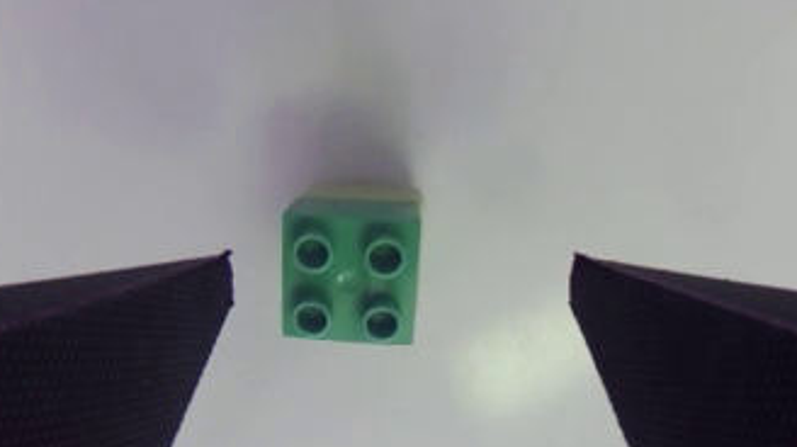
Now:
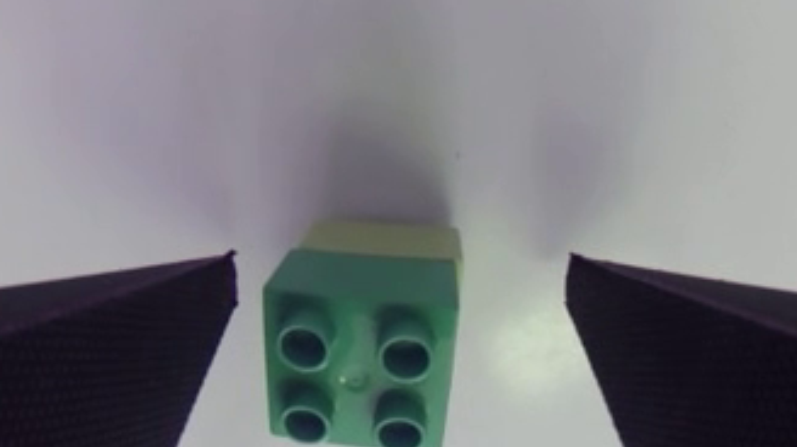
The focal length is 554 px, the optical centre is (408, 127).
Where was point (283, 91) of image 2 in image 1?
[270, 85]
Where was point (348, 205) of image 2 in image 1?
[327, 180]
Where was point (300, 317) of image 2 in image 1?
[297, 248]
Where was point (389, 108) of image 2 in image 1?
[360, 97]
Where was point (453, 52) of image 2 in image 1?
[411, 49]
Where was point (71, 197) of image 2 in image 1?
[79, 187]
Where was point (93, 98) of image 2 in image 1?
[102, 97]
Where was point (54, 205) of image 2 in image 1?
[62, 195]
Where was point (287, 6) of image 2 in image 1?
[274, 14]
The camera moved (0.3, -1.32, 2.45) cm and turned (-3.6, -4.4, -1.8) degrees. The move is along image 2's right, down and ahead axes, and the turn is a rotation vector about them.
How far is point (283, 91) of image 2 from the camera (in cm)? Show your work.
Same point in image 1: (270, 85)
Lens distortion: small
Without the rotation = (270, 85) rotated by (3.6, 4.4, 1.8) degrees = (316, 47)
Parallax in y = 47 - 91 = -44 px
Pixels from centre = 47 - 127 = -80 px
Depth = (focal length * move down - pixels from centre * move ahead) / parallax = (554 * (-1.32) - (-80) * 2.45) / (-44) = (-731.28 - (-196)) / (-44) = -535.28 / (-44) = 12.2 cm
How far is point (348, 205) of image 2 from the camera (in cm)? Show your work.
Same point in image 1: (327, 180)
Lens distortion: small
Without the rotation = (327, 180) rotated by (3.6, 4.4, 1.8) degrees = (369, 143)
Parallax in y = 143 - 205 = -62 px
Pixels from centre = 143 - 127 = 16 px
Depth = (focal length * move down - pixels from centre * move ahead) / parallax = (554 * (-1.32) - 16 * 2.45) / (-62) = (-731.28 - 39.2) / (-62) = -770.48 / (-62) = 12.4 cm
